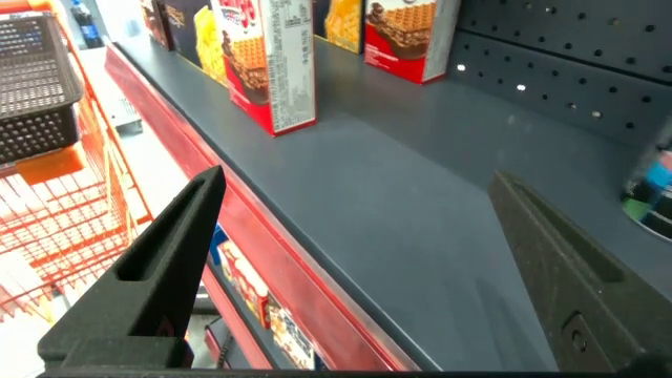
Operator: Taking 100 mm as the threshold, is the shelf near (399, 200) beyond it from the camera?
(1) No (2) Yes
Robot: 2
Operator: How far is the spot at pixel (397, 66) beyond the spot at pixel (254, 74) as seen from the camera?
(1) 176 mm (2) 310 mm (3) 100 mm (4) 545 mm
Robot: 3
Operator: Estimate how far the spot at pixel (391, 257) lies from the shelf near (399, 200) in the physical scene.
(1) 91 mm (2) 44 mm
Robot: 2
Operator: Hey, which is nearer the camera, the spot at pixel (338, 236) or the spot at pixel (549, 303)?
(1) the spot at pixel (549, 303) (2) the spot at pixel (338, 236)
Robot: 1
